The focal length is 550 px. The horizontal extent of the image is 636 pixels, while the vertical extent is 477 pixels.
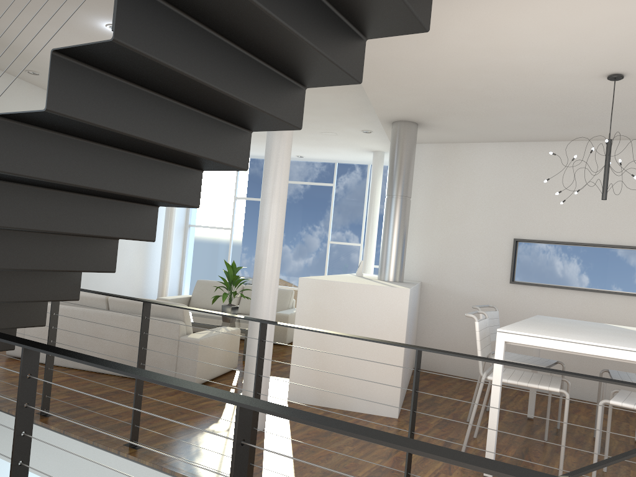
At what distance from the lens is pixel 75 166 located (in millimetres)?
1870

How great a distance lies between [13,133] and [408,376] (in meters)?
3.50

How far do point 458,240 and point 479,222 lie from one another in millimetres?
252

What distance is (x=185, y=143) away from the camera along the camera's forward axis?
1.97m

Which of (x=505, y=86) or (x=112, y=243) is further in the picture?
(x=505, y=86)

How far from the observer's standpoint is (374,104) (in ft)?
13.8

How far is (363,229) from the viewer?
8.11m

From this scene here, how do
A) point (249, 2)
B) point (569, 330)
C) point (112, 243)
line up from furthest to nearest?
point (569, 330) → point (112, 243) → point (249, 2)

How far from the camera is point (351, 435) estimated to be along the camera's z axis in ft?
3.09

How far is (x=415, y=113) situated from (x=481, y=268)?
1.62 metres

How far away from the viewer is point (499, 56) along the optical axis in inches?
120

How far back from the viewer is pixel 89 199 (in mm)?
2215

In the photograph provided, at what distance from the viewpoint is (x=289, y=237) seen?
27.5 feet

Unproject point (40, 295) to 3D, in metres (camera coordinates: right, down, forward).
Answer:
(-1.31, 0.20, 2.59)

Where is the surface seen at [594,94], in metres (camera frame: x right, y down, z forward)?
(1.77, -1.02, 3.53)

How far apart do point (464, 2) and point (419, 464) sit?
2.22 meters

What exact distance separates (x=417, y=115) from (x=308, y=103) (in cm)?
116

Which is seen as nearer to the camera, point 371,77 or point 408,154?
point 371,77

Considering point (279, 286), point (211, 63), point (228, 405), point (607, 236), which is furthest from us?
point (279, 286)

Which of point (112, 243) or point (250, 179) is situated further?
point (250, 179)

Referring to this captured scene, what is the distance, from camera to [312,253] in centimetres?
830

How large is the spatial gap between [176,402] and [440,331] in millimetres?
2736

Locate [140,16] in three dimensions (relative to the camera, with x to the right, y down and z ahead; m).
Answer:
(-0.47, -0.62, 1.45)
